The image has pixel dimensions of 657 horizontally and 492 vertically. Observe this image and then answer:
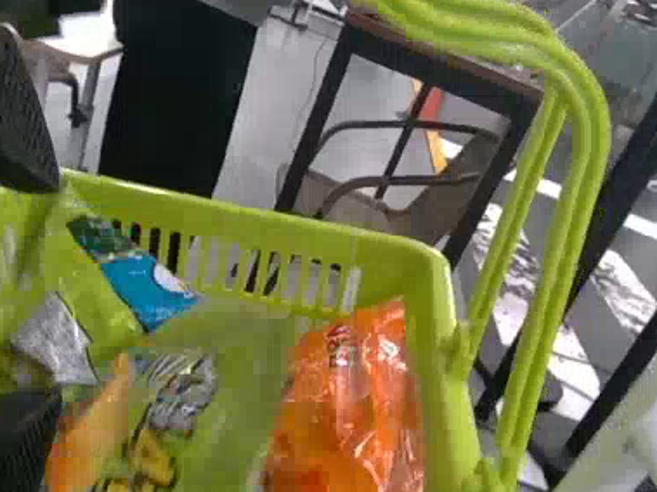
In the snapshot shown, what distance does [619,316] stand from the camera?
317.9 centimetres

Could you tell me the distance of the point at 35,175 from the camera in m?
0.160

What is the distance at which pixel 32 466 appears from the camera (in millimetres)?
149

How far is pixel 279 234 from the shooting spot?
460 mm

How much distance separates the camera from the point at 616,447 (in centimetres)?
23.7

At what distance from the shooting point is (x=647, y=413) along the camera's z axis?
0.750 ft
